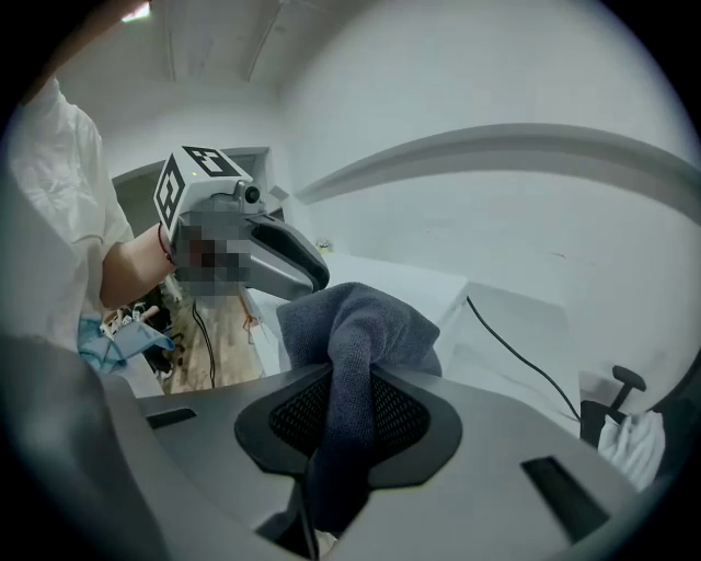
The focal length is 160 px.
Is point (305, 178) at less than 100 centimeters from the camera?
No.
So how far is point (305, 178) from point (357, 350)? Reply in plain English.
In the real scene, point (305, 178) and point (357, 350) are separated by 188 centimeters, point to point.
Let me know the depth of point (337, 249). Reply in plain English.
From the lens, point (337, 249) is about 172 centimeters away.
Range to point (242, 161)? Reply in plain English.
The z-distance from the camera to point (242, 161) is 309 centimeters.
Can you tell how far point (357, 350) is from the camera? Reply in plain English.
In this image, the depth of point (357, 350) is roughly 10 centimeters.
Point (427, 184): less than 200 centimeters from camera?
Yes.
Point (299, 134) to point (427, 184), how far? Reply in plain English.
Between point (299, 134) and point (427, 184), the distance is 149 centimeters.
